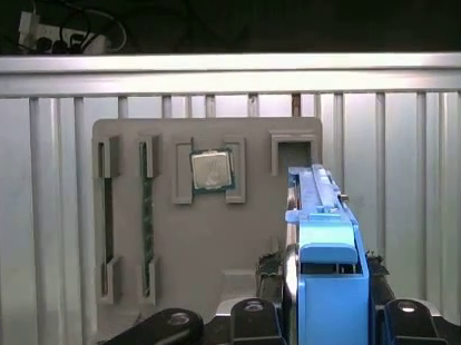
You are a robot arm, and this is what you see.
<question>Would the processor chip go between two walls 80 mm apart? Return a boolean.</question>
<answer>true</answer>
